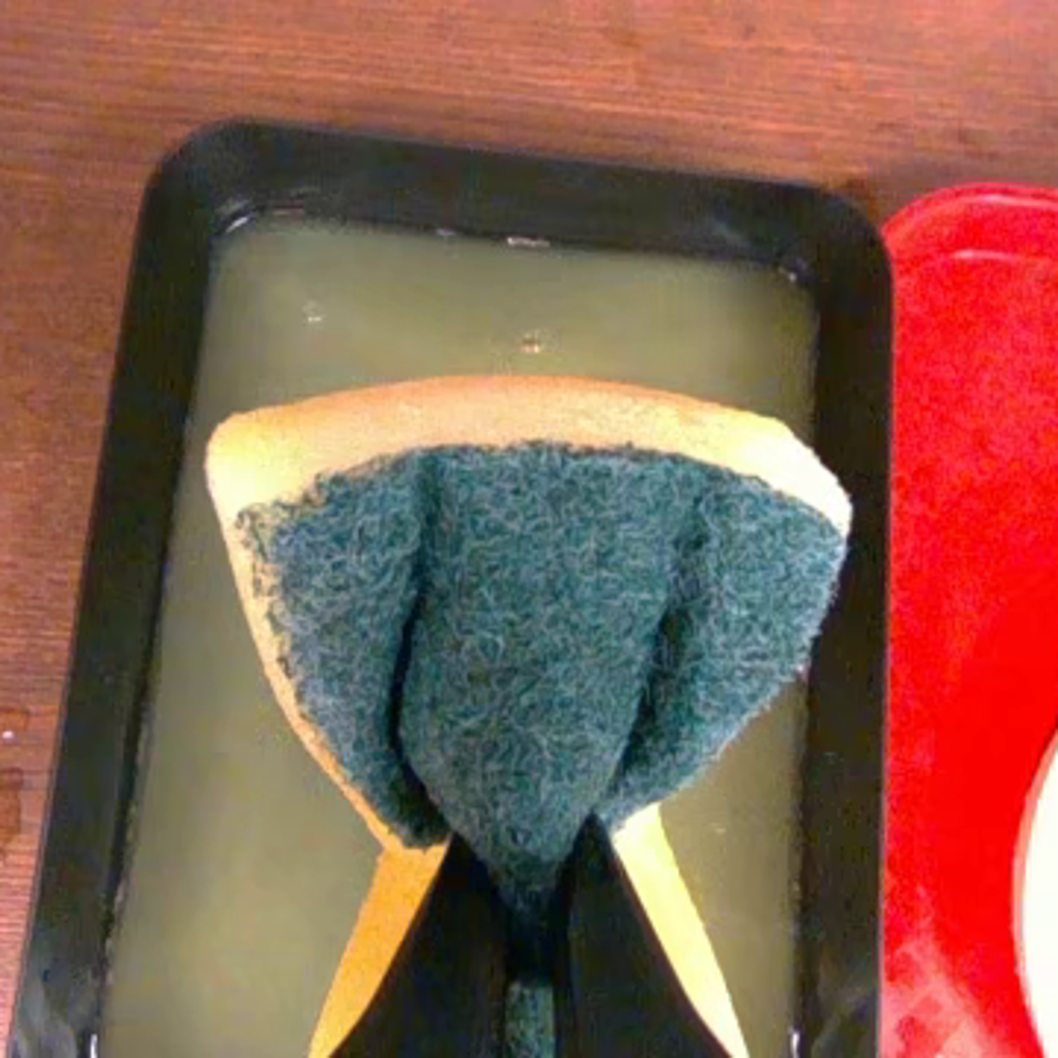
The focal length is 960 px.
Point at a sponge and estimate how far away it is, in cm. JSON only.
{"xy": [542, 548], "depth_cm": 7.3}
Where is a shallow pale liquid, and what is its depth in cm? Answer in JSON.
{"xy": [351, 307], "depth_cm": 27.1}
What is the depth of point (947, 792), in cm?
26.2
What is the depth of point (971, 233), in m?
0.28
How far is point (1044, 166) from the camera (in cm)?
30.0
